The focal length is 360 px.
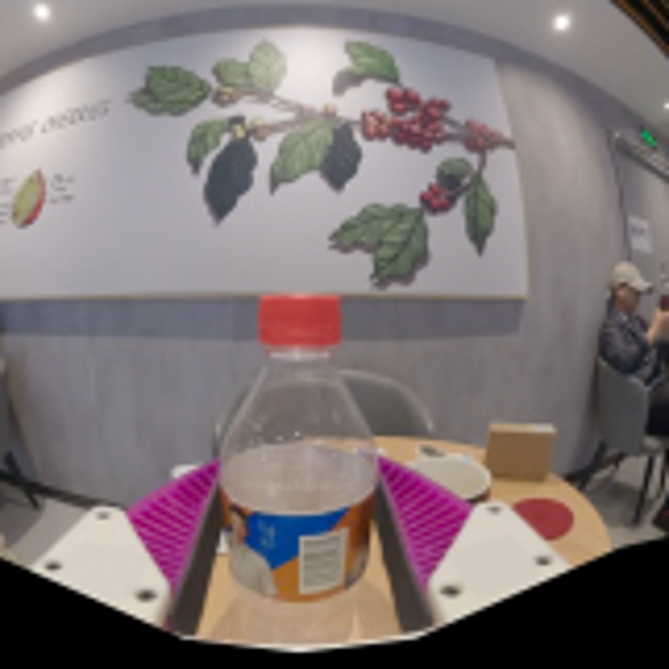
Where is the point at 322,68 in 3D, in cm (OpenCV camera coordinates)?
(-2.3, -108.0, 119.1)

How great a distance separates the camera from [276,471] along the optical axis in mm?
115

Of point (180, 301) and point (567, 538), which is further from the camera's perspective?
point (180, 301)

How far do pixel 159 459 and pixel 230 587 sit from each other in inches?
50.16

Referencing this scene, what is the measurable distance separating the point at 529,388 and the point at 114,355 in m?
1.79

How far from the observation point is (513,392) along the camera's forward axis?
148.1 centimetres

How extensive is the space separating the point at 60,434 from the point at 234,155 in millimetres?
1421

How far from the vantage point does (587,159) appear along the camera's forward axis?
1439 millimetres

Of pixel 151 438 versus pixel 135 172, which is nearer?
pixel 135 172

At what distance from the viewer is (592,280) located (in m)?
1.50

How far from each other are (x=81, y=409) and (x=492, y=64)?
2.51 m

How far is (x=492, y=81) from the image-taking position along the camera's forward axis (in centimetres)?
129.0

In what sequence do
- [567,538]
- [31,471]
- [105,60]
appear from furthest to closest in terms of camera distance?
[31,471], [105,60], [567,538]

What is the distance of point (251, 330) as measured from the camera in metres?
1.31

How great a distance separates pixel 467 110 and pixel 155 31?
1499mm

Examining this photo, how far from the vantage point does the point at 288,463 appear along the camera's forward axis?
0.379 feet

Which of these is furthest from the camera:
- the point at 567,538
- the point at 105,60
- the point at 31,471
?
the point at 31,471

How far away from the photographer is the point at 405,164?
1.27 m

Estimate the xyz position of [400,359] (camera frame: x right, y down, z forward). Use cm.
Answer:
(25.7, 9.6, 138.2)

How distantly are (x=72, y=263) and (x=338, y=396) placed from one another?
1479 millimetres

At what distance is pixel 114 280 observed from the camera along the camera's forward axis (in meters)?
1.18

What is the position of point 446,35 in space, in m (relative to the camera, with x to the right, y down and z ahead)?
(0.616, -1.479, 1.276)

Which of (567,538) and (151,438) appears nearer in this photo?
(567,538)
